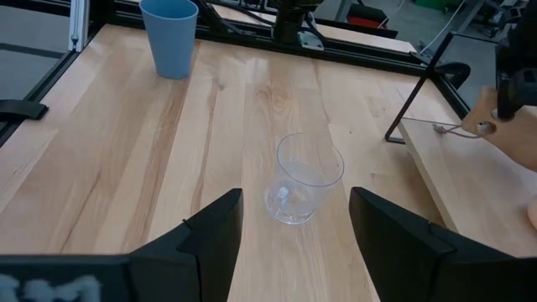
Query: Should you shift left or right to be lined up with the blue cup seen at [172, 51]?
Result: Left.
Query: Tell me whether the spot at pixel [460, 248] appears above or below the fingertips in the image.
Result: Below.
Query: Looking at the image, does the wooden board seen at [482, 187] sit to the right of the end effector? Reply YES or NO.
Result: YES.
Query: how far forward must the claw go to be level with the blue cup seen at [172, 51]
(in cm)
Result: 34.0 cm.
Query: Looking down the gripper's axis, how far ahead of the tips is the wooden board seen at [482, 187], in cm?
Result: 22.1 cm.
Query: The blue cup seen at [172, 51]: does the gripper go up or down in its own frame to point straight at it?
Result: Up.
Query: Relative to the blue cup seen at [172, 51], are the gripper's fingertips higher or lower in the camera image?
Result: Lower.
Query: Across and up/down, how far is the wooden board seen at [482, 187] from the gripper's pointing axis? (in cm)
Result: Right 27.0 cm, down 11.3 cm.
